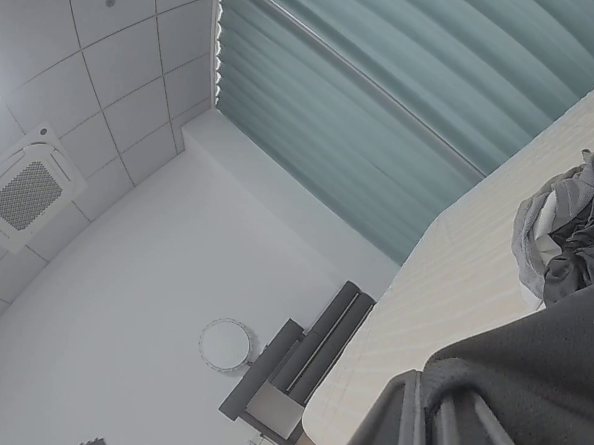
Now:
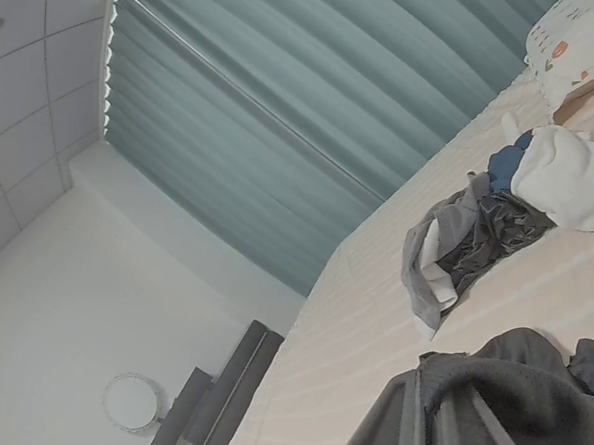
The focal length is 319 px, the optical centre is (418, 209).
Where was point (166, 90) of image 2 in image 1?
[276, 63]
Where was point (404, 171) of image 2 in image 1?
[507, 147]
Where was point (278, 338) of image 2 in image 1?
[370, 301]
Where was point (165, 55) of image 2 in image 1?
[274, 30]
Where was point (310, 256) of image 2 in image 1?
[407, 225]
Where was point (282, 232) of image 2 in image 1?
[382, 200]
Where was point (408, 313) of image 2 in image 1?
[515, 282]
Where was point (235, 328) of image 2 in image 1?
[330, 287]
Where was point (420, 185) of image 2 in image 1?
[526, 162]
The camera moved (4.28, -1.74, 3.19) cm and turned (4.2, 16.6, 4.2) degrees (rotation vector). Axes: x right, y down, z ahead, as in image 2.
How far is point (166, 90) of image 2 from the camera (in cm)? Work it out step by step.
Match in image 1: (276, 63)
Lens distortion: too large to triangulate
Depth ≈ 191.0 cm
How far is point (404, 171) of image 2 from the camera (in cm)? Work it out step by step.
Match in image 1: (507, 147)
Lens distortion: small
Without the rotation = (507, 147) rotated by (-4.2, -16.6, -4.2) degrees = (408, 170)
Disparity in x = 408 - 404 = 4 px, too small to triangulate
Depth ≈ 196.1 cm
